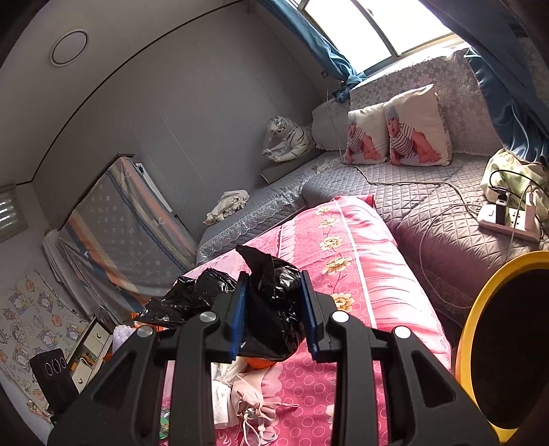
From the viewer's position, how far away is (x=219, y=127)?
7.312ft

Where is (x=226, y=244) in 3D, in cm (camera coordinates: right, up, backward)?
(-36.3, -15.9, -156.8)

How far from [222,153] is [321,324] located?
247.5 cm

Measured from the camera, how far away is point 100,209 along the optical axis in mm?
1699

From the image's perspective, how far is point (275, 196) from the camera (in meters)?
1.642

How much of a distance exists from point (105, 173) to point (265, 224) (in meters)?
1.766

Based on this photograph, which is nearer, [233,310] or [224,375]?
[233,310]

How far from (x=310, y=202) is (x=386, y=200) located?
73.9 cm

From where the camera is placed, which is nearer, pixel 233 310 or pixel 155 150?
pixel 233 310

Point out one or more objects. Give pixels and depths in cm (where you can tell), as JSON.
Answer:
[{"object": "power strip", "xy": [507, 219]}, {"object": "pale pouch", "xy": [254, 394], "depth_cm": 20.7}, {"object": "black bag", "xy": [274, 302], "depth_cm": 10.9}]

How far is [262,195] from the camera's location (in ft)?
6.423

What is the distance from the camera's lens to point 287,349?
9.9cm

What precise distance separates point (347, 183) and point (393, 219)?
48.4 centimetres

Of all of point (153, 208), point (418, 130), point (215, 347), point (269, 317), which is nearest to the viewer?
point (215, 347)

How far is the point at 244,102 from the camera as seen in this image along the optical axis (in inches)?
86.48

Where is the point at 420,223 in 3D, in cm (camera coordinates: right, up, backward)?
(42.3, 0.0, -50.7)

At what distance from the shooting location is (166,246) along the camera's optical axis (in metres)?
1.948

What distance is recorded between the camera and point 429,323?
0.739 ft
